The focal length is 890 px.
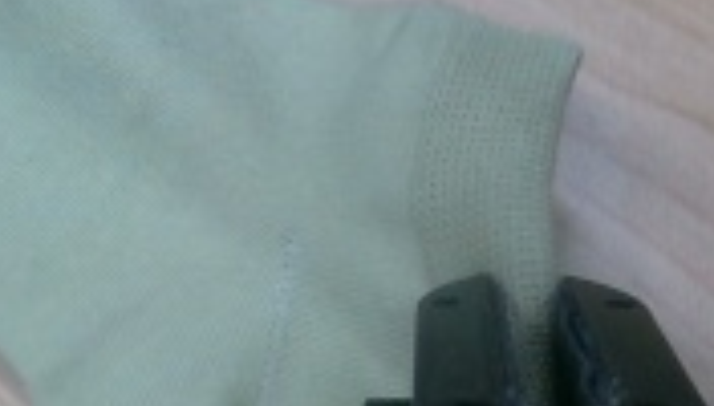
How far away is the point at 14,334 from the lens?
13.8cm

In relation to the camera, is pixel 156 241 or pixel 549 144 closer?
pixel 549 144

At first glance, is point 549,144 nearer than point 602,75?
Yes

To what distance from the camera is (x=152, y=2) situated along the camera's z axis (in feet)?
0.51

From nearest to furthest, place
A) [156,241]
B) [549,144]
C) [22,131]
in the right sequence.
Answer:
[549,144] → [156,241] → [22,131]

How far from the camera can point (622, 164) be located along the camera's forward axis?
14.4 centimetres

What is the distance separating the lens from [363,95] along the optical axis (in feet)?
0.43

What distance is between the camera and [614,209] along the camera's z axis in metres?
0.14

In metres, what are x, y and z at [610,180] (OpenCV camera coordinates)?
(0.042, -0.004, 0.144)

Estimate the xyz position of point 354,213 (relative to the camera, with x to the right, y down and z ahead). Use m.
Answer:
(0.000, 0.002, 0.121)

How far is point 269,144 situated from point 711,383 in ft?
0.25

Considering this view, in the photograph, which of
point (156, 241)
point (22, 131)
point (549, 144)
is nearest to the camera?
point (549, 144)

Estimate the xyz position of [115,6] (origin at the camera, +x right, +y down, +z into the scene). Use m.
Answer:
(-0.039, -0.032, 0.155)

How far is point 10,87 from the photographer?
161 mm

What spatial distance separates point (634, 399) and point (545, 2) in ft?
0.33

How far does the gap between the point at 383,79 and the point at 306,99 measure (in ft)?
0.05

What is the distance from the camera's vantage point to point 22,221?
0.14 metres

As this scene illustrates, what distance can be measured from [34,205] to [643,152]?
98 millimetres

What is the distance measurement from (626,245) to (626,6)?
0.151ft

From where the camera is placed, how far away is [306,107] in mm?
138

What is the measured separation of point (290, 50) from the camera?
0.478 ft
